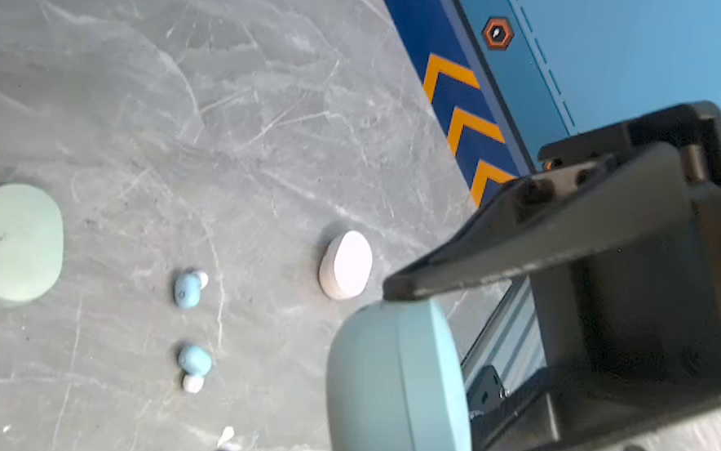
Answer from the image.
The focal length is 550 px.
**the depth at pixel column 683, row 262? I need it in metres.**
About 0.144m.

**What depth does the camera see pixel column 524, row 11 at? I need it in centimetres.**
About 69.4cm.

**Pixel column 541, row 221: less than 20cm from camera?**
Yes

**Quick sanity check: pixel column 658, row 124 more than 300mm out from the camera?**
No

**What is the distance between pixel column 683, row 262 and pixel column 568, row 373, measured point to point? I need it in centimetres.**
The distance is about 5.5cm.

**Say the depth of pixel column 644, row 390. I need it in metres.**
Roughly 0.154m from the viewpoint.

